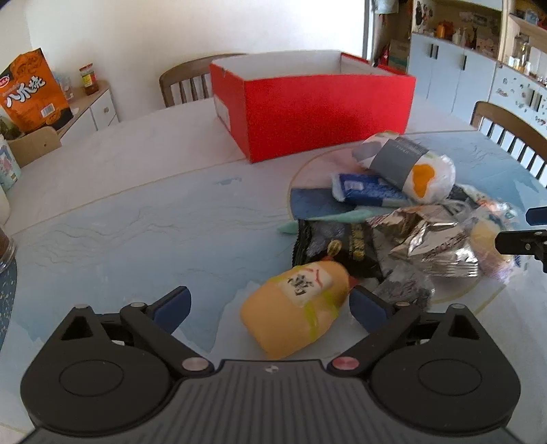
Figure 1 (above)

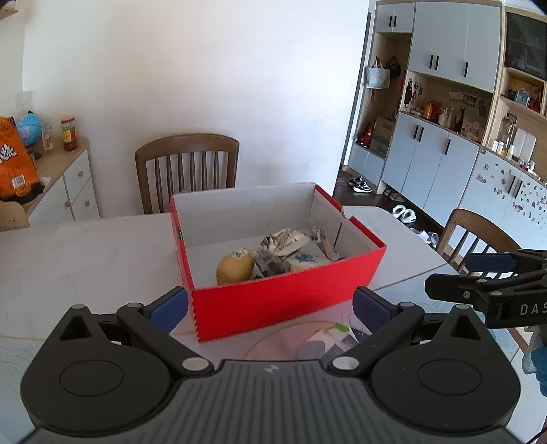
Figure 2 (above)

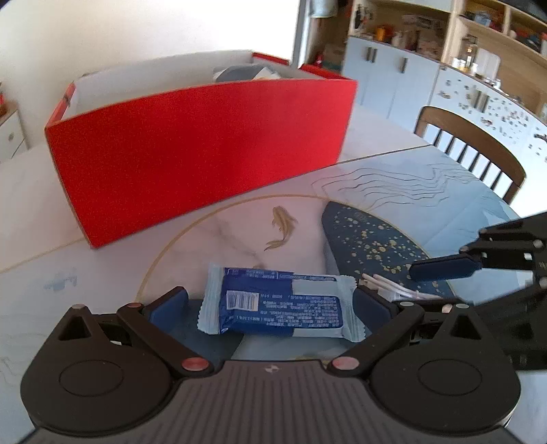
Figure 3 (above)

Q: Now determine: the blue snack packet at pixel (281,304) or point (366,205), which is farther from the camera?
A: point (366,205)
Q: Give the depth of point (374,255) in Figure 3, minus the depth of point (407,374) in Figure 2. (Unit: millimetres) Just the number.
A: 148
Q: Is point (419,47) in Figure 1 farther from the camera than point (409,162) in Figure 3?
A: Yes
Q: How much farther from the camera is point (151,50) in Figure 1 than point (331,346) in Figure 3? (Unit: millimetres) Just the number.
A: 665
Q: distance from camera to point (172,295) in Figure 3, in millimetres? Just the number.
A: 122
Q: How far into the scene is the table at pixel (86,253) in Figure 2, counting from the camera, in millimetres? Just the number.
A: 388
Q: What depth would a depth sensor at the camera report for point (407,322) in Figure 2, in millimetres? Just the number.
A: 77
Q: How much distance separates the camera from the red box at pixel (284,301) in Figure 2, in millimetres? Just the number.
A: 306
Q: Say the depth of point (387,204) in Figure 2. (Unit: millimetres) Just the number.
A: 2467
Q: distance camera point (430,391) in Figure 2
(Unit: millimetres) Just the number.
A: 41
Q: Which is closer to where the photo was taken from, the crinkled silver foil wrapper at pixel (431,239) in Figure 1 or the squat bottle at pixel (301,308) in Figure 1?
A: squat bottle
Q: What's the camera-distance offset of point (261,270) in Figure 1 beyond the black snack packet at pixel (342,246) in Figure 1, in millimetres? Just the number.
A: 28
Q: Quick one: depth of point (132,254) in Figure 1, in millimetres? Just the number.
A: 214
